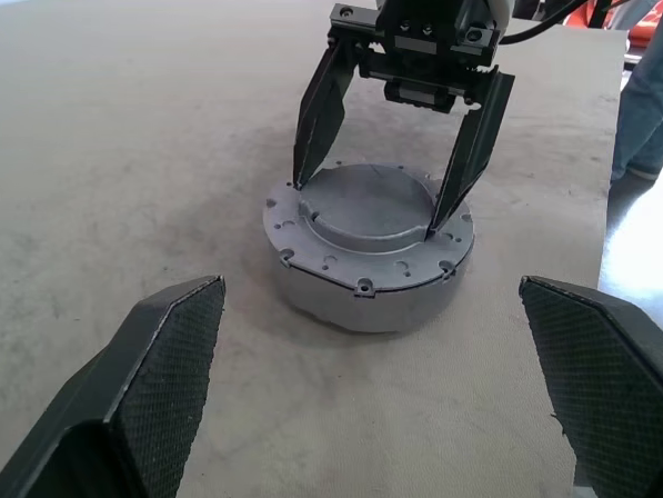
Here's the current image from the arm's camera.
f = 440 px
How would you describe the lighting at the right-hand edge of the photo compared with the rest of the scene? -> There is a very bright, washed-out patch at the right-hand edge, whereas the rest of the scene is more evenly lit.
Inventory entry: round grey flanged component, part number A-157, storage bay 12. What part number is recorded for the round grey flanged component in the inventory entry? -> The recorded part number is A-157.
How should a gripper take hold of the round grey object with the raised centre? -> The gripper should close its fingers evenly on opposite sides of the raised centre and confirm a firm hold before lifting.
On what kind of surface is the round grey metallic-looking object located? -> It is located on a flat, plain greyish-beige surface with some faint marks.
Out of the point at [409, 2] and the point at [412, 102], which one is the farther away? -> The point at [412, 102]
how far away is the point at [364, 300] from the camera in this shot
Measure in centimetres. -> About 16.8 centimeters
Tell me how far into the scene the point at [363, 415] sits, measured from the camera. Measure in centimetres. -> About 16.7 centimeters
